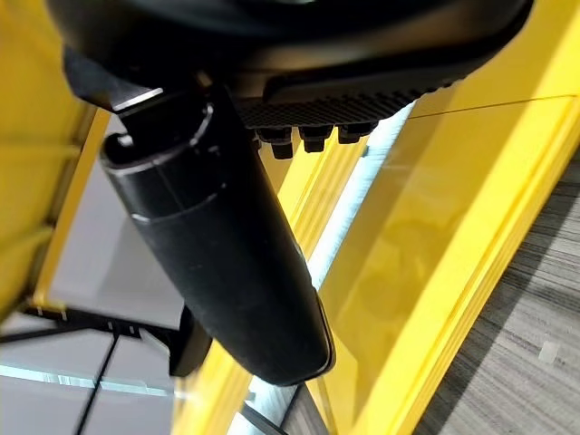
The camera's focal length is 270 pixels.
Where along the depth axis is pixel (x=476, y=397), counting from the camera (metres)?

0.591

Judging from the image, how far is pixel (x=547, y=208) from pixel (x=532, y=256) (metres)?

0.108

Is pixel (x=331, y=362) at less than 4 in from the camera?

Yes

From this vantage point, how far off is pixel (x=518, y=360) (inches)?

21.8

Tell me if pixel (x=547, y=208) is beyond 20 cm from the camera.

Yes

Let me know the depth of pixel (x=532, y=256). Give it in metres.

0.600

